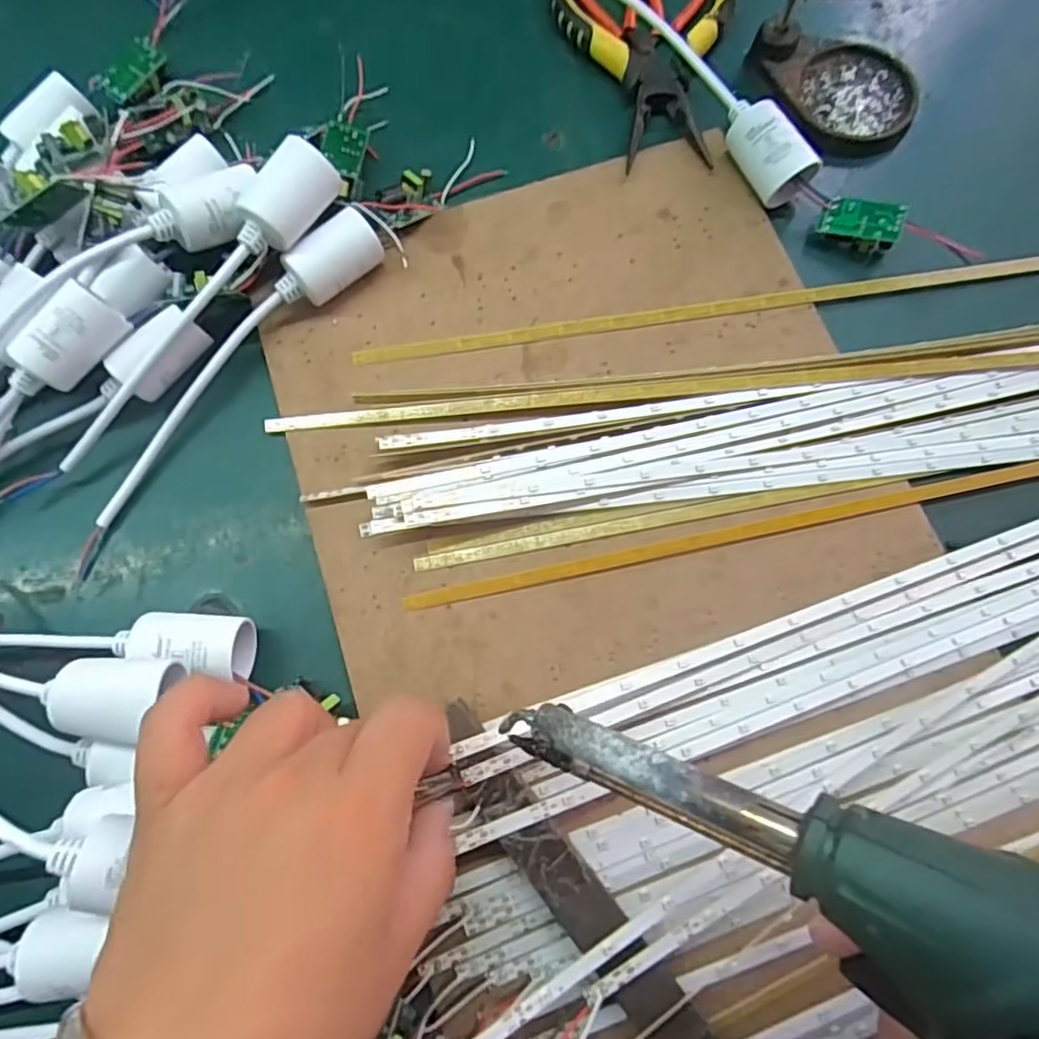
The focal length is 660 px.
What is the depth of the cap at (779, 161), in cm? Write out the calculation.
Endpoints: (734, 111), (797, 191)
Real size ≈ 5.2 cm
Apparent size = sqrt((797 - 734)^2 + (191 - 111)^2) = 102 px
Depth = focal length * real size / apparent size = 660 * 5.2 / 102 = 33.6 cm
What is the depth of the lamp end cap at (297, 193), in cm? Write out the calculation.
Endpoints: (323, 154), (257, 229)
Real size ≈ 4.5 cm
Apparent size = sqrt((323 - 257)^2 + (229 - 154)^2) = 100 px
Depth = focal length * real size / apparent size = 660 * 4.5 / 100 = 29.7 cm
